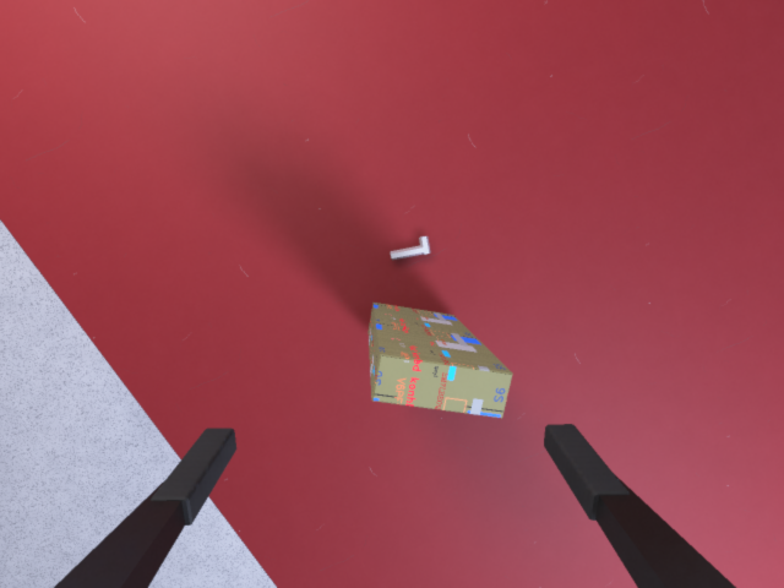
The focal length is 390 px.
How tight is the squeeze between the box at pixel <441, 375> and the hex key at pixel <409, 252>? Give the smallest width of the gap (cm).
4
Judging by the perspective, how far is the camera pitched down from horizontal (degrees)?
79
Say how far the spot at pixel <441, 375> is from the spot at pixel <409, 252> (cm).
15
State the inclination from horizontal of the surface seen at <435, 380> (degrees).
0
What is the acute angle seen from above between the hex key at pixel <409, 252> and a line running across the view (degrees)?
11
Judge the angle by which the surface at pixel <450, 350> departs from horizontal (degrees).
90
